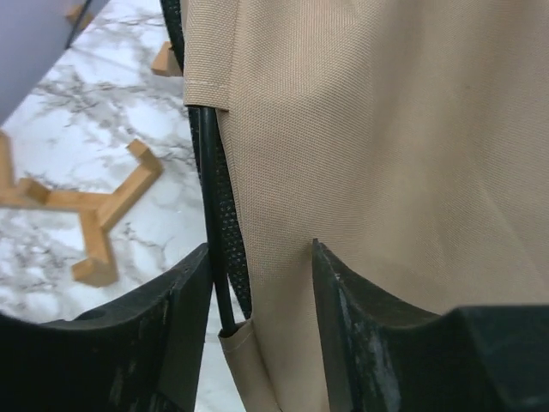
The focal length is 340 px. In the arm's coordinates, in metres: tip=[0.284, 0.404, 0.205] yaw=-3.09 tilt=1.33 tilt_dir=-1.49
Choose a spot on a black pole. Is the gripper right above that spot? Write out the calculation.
Black pole: pixel (210, 190)
Going straight down, the gripper lands at: (263, 252)
Error right in the image ≈ -0.014 m
Error up in the image ≈ 0.010 m
Image right, in the arm's axes = (cos(yaw), sin(yaw)) = (cos(-3.09), sin(-3.09)) = (-0.999, -0.052)
Image up, in the arm's axes = (-sin(yaw), cos(yaw)) = (0.052, -0.999)
Move = error right × image right + error up × image up = -0.014 × (-0.999, -0.052) + 0.010 × (0.052, -0.999) = (0.015, -0.009) m
Target = tip + move = (0.284, 0.404) + (0.015, -0.009) = (0.299, 0.395) m
Length of the move = √(0.015² + (-0.009)²) = 0.017 m
Lined up (within 0.02 m)? 0.017 < 0.02, so yes
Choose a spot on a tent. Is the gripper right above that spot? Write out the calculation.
Tent: pixel (386, 129)
Going straight down, the gripper lands at: (263, 252)
Error right in the image ≈ 0.058 m
Error up in the image ≈ 0.049 m
Image right, in the arm's axes = (cos(yaw), sin(yaw)) = (cos(-3.09), sin(-3.09)) = (-0.999, -0.052)
Image up, in the arm's axes = (-sin(yaw), cos(yaw)) = (0.052, -0.999)
Move = error right × image right + error up × image up = 0.058 × (-0.999, -0.052) + 0.049 × (0.052, -0.999) = (-0.055, -0.052) m
Target = tip + move = (0.284, 0.404) + (-0.055, -0.052) = (0.229, 0.352) m
Length of the move = √((-0.055)² + (-0.052)²) = 0.076 m
Lined up (within 0.02 m)? 0.076 ≥ 0.02, so no
